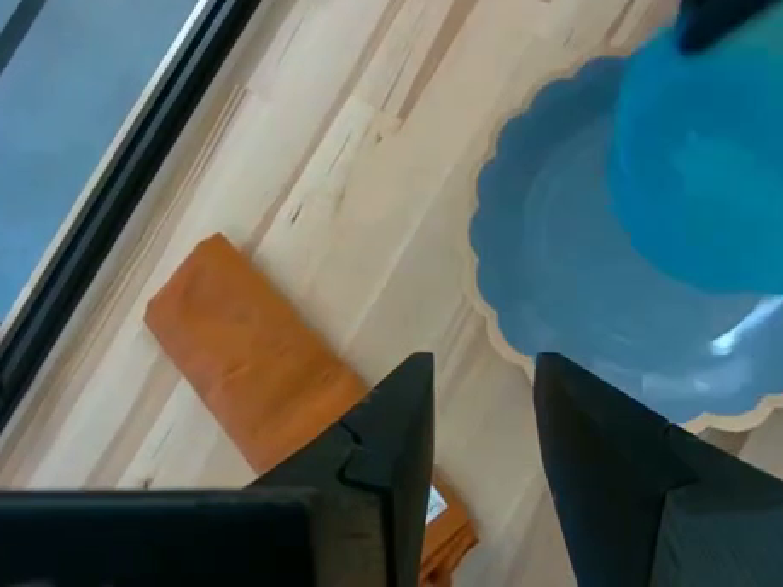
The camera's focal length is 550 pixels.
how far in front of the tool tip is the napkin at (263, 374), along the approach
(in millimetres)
192
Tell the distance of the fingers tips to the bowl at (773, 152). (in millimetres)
183
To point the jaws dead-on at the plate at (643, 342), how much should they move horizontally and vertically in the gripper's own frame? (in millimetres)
103 right and 82 down
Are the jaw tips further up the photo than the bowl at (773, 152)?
no
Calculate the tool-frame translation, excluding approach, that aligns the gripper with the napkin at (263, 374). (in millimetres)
118 left and 105 down
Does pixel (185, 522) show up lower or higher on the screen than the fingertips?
lower
